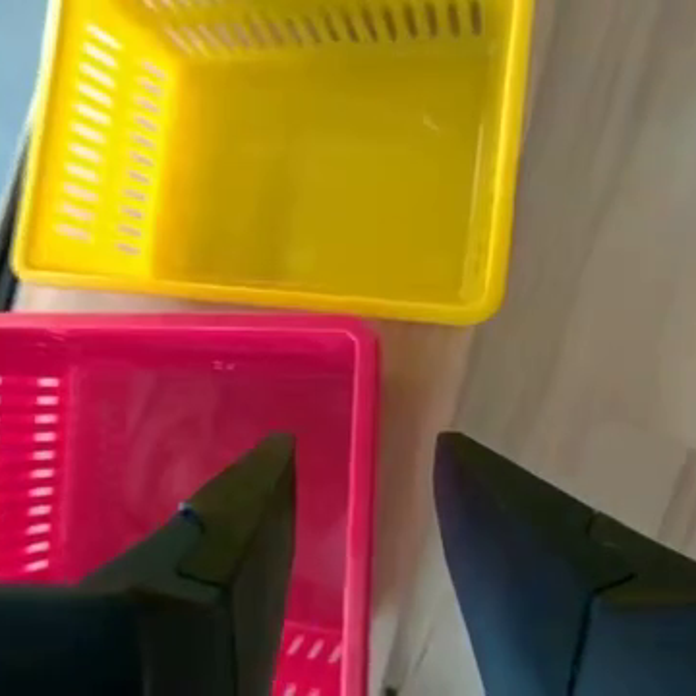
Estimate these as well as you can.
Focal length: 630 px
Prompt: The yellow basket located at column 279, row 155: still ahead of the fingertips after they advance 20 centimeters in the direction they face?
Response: No

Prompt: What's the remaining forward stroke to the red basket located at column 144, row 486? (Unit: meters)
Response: The along-axis distance from the fingertips to the red basket located at column 144, row 486 works out to 0.14 meters.

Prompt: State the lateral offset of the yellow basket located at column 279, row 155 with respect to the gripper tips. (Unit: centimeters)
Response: Relative to the jaws, the side-to-side position of the yellow basket located at column 279, row 155 is 3 centimeters left.

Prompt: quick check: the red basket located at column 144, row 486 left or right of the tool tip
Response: With the gripper as reference, the red basket located at column 144, row 486 sits to the left.

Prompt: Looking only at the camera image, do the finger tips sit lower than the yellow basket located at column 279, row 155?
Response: Yes.

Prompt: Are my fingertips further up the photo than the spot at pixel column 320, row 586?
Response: Yes.

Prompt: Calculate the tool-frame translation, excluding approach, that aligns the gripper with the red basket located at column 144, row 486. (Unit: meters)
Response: The alignment correction needed for the red basket located at column 144, row 486 in the tool frame is 0.09 meters left and 0.09 meters down.

